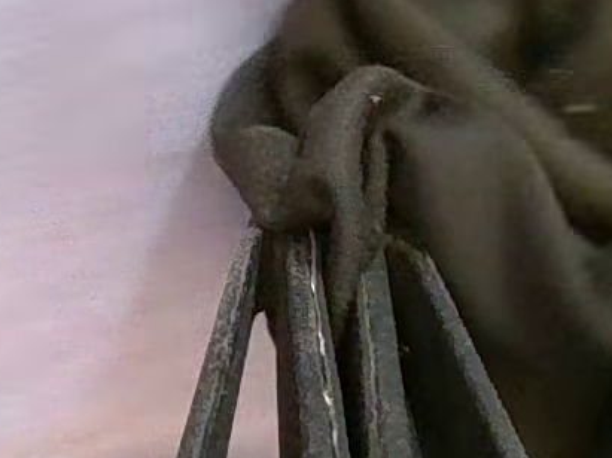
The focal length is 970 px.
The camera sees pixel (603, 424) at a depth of 15 cm.
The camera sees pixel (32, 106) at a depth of 17 cm.
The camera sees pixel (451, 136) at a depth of 15 cm.
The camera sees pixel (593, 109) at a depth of 16 cm.
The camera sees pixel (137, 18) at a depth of 17 cm.
